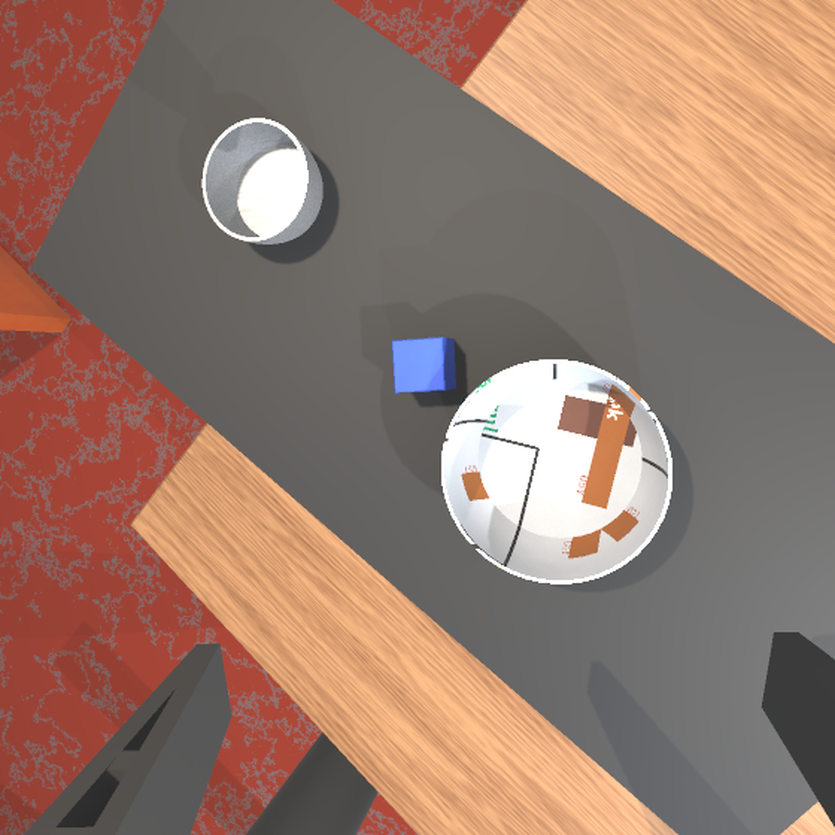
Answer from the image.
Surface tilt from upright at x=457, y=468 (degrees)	9°
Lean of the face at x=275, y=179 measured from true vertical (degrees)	90°
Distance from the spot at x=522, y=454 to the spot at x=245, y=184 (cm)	23.0 centimetres
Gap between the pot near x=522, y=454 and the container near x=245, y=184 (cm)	13.9 centimetres
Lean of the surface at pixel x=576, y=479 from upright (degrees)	90°
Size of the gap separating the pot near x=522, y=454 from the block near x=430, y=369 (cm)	1.5 centimetres
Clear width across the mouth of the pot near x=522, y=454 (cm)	10.5 centimetres
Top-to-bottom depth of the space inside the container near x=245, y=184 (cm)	2.6 centimetres
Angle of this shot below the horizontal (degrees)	73°
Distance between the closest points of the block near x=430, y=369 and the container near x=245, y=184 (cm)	8.7 centimetres
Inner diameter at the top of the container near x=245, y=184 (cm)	6.2 centimetres
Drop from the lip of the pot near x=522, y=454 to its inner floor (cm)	4.4 centimetres
